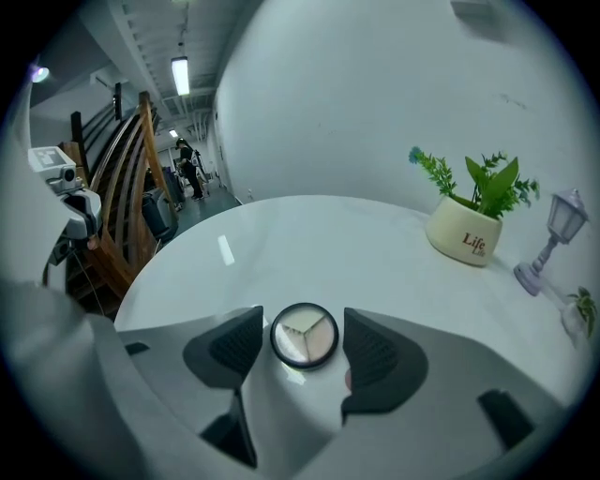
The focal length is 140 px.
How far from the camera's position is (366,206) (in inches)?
12.47

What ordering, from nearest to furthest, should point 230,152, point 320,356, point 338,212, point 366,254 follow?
1. point 320,356
2. point 366,254
3. point 338,212
4. point 230,152

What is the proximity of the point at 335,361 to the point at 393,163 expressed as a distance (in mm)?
453

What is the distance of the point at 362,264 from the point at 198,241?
0.900 feet

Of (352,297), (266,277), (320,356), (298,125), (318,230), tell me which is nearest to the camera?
(320,356)

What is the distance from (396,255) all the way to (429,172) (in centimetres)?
15.8

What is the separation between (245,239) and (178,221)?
275.0 cm

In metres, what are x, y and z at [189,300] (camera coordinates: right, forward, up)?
(-0.129, 0.128, -0.069)

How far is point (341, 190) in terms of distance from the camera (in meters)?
0.523

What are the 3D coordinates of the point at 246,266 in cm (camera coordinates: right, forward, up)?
(-7.4, 17.3, -3.4)

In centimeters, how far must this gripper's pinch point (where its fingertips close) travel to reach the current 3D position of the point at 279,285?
4.6

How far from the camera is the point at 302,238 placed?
219 millimetres

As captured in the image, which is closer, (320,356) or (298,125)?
(320,356)

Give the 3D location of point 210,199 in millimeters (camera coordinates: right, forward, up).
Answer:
(-2130, 2834, 934)

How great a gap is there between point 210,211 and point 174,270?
2.625 metres

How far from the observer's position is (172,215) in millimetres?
1787

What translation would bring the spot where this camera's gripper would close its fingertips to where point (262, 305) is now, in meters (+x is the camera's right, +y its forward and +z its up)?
(-0.033, 0.022, -0.010)

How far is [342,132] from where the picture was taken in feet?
1.360

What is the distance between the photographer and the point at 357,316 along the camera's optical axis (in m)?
0.076

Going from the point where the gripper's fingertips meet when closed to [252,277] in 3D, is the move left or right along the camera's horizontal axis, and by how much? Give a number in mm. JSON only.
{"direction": "left", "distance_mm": 53}

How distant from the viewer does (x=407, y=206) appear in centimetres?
34.4

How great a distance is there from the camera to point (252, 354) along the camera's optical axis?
0.073 m

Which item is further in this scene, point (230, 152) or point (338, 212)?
point (230, 152)

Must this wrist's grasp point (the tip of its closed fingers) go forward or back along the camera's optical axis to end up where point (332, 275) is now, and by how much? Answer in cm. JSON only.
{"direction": "forward", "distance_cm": 5.1}

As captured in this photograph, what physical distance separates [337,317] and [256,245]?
0.499 ft

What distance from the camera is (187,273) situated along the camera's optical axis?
0.163m

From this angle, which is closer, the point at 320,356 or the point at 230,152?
the point at 320,356
